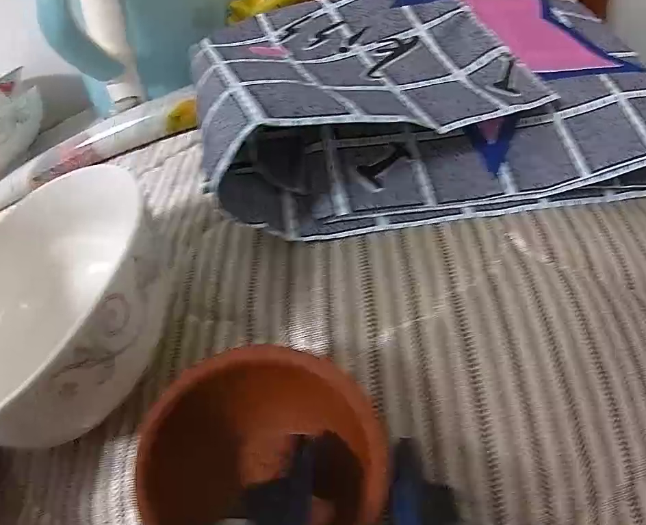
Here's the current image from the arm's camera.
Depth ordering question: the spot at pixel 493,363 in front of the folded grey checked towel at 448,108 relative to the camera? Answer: Yes
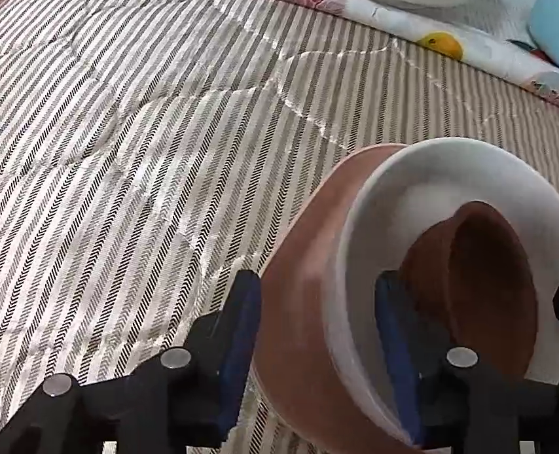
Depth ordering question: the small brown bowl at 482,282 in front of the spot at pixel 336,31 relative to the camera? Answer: Yes
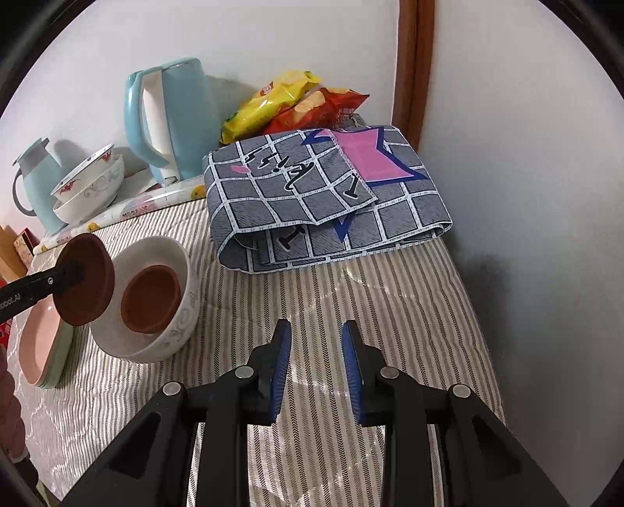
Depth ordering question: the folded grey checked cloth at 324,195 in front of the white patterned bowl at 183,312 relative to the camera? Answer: No
